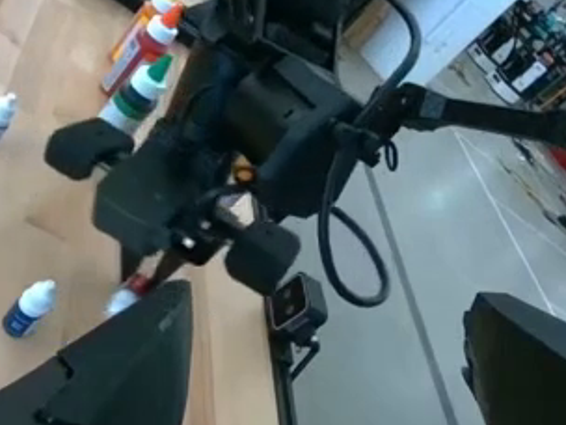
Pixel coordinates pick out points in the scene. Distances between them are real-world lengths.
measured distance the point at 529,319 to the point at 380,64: 369.2 cm
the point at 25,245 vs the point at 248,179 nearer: the point at 248,179
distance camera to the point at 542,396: 8.3 cm
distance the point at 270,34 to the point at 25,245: 22.1 cm
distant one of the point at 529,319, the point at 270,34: the point at 270,34
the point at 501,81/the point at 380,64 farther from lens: the point at 501,81
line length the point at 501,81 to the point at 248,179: 502.2 cm
